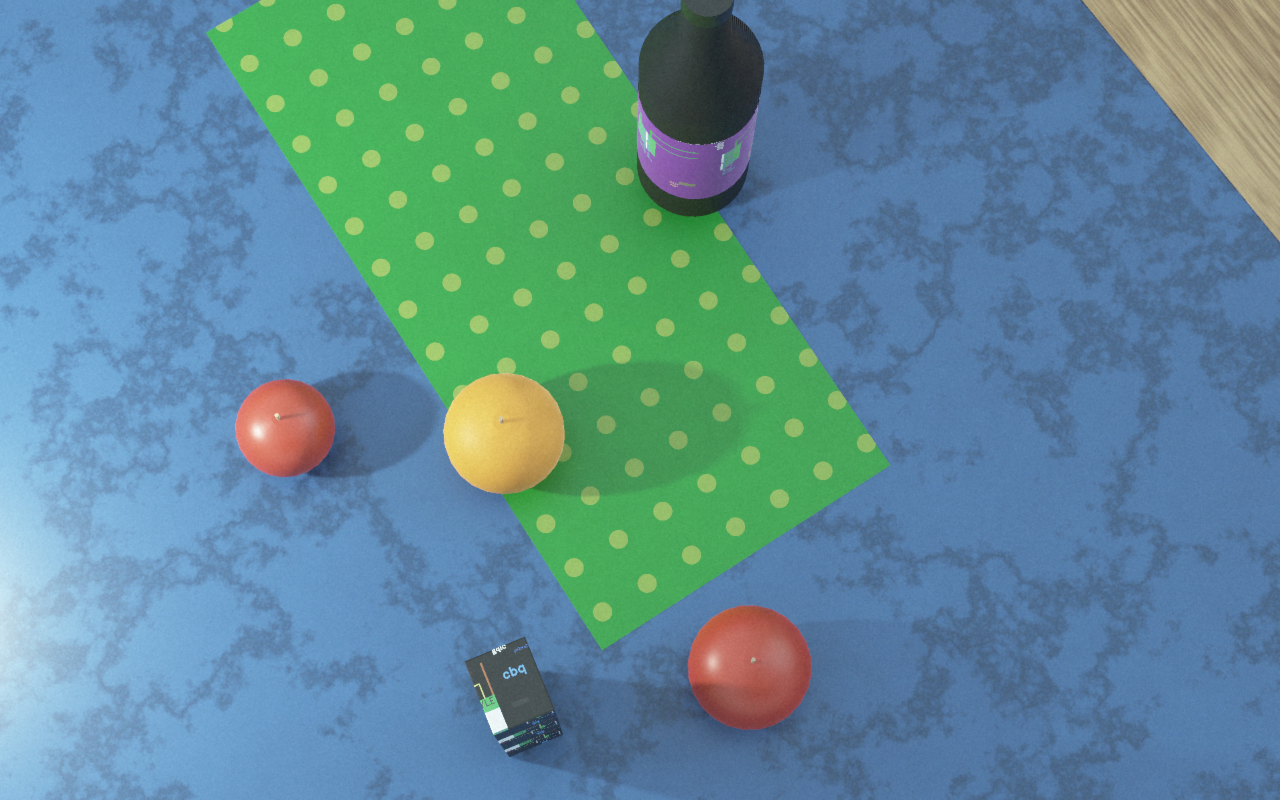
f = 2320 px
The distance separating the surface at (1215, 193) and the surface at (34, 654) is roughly 0.85 meters.
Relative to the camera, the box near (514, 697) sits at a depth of 1.32 meters.
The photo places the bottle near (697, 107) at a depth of 1.38 meters.
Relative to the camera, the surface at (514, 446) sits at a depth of 1.46 meters.
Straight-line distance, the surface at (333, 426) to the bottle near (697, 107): 0.33 meters.
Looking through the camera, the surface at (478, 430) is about 1.47 meters away.
